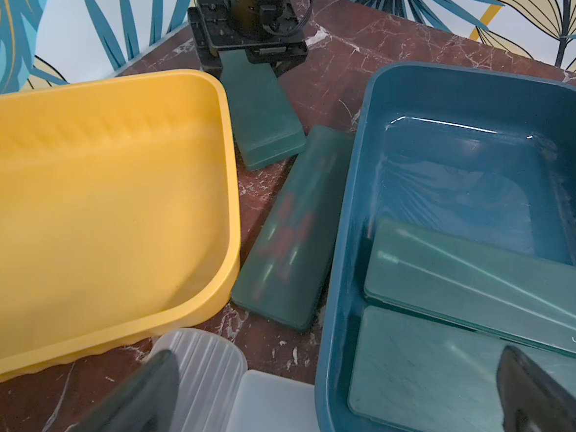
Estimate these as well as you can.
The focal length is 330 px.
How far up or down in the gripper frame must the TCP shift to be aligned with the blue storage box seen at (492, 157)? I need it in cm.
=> Down 7.1 centimeters
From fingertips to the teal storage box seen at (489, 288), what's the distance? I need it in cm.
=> 22.1 centimeters
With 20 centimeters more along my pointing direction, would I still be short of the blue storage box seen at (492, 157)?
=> Yes
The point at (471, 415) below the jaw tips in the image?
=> Yes
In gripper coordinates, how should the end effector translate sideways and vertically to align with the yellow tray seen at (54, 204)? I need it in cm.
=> Left 28.6 centimeters / down 8.9 centimeters
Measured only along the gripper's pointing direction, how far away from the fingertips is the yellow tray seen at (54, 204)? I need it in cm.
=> 22.2 centimeters
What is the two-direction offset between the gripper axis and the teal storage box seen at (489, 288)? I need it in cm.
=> Right 12.7 centimeters / down 11.5 centimeters
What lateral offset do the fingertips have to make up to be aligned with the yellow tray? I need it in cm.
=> Left 28.6 centimeters
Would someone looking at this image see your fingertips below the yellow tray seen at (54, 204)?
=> Yes
